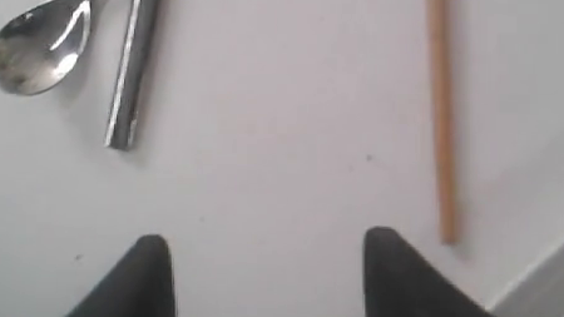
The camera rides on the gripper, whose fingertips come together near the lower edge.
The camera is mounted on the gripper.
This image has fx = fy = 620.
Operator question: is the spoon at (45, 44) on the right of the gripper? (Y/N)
N
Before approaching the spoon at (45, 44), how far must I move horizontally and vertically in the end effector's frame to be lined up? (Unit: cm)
Left 8.1 centimetres / up 2.4 centimetres.
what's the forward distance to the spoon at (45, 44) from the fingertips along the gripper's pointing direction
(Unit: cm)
Approx. 14.5 centimetres.
